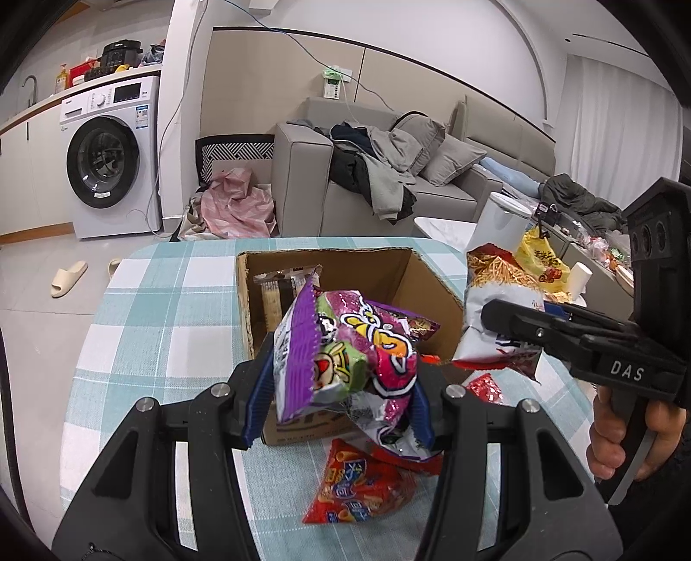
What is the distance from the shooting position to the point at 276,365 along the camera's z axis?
0.10m

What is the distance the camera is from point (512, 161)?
243.5 cm

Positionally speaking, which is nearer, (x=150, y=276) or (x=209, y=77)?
(x=150, y=276)

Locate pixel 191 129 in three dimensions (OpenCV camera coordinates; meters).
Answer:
(-0.909, -0.870, 1.277)

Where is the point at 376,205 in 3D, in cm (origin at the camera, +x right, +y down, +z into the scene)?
(18.2, -31.6, 124.5)

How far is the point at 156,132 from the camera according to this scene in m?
1.00

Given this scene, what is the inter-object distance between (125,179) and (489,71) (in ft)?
10.82

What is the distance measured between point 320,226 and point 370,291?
1027 mm

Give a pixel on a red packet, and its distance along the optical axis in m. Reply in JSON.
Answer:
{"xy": [359, 488], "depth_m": 0.150}

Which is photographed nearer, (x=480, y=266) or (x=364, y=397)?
(x=364, y=397)

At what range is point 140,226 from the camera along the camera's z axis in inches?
47.69

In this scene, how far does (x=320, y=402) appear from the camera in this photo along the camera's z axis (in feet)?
0.26

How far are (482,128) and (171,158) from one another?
109.55 inches

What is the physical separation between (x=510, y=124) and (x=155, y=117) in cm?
334.7

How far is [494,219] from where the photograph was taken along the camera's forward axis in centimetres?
67.2

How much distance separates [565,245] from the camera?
0.97 m

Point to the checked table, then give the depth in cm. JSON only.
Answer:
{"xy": [164, 311], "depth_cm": 32.3}

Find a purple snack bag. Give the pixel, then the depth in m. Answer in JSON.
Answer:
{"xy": [350, 354], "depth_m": 0.085}

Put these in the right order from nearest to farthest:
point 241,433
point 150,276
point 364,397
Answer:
point 241,433
point 364,397
point 150,276

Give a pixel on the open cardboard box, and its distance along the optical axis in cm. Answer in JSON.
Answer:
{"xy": [432, 276], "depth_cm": 30.7}

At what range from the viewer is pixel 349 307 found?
0.11 meters
